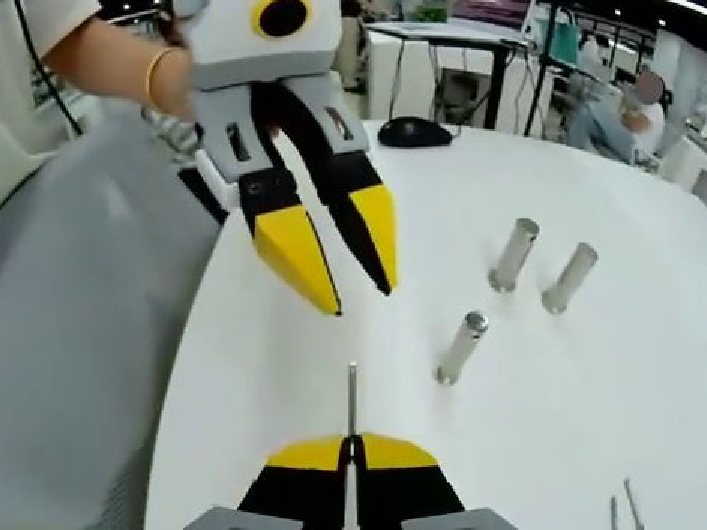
Estimate the distance from the camera to the point at (84, 263). Measure in mm. Digits only. 170
farther from camera: the point at (140, 283) than the point at (367, 233)? Yes.
camera to the point at (371, 427) distance pls
Measure in mm. Digits only. 171
How far is it from the point at (140, 283) over to the point at (577, 283), in mm? Digits only. 346
How far do you reckon the point at (234, 251) is from the point at (371, 427), in mm? Digits only. 193
The point at (234, 251) or the point at (532, 188): which one is farther away from the camera? point at (532, 188)
Quick one: depth of the point at (577, 283), in mm? Digits only. 204
Measure the point at (532, 188) to the point at (84, 263), straight line. Measure in mm. Digits only. 484
